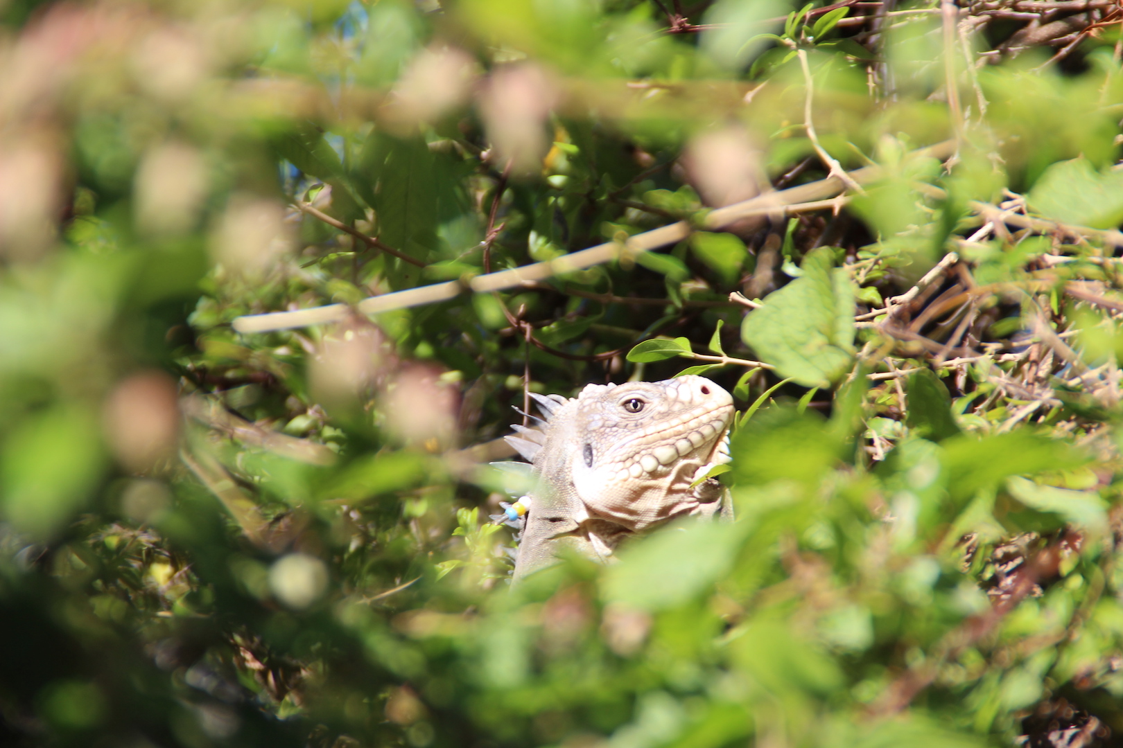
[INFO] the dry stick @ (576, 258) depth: 51.7 centimetres
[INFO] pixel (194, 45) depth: 32.8 centimetres
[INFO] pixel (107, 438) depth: 28.6 centimetres
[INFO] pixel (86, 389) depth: 28.2 centimetres
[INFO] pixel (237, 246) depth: 31.8 centimetres
